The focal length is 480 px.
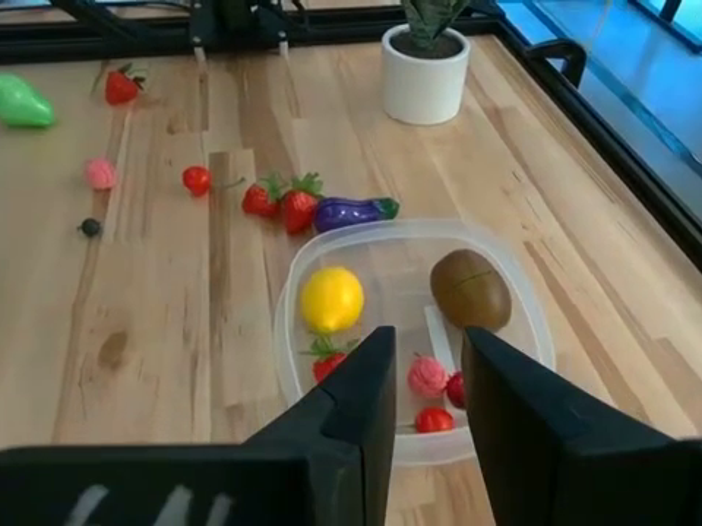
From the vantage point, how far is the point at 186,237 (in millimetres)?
419

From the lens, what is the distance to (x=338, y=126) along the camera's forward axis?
534 millimetres

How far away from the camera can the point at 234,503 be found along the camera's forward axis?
0.037 metres

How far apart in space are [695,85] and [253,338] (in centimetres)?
322.4

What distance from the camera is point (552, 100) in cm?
57.7

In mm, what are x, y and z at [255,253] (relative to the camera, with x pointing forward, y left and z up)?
(407, 79, 8)

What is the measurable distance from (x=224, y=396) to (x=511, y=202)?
30.9 centimetres

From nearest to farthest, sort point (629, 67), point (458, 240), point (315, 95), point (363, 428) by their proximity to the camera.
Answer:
point (363, 428) → point (458, 240) → point (315, 95) → point (629, 67)

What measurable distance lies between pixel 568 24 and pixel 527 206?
333.0 centimetres

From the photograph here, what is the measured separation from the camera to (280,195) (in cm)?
42.7

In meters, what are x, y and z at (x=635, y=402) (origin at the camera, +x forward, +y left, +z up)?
(0.313, -0.198, -0.097)

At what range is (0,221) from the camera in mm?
432

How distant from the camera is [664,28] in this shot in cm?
309.2

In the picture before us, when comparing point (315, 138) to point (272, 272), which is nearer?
point (272, 272)

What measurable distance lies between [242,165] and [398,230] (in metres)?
0.189

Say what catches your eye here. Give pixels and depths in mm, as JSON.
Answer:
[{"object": "brown kiwi", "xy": [471, 287], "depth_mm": 322}, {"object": "yellow lemon", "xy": [331, 298], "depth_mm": 332}, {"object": "strawberry", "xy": [123, 85], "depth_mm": 547}, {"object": "green pear", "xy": [15, 100], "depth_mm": 498}]

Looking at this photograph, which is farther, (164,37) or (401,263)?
(164,37)

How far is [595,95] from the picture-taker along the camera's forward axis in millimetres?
2494
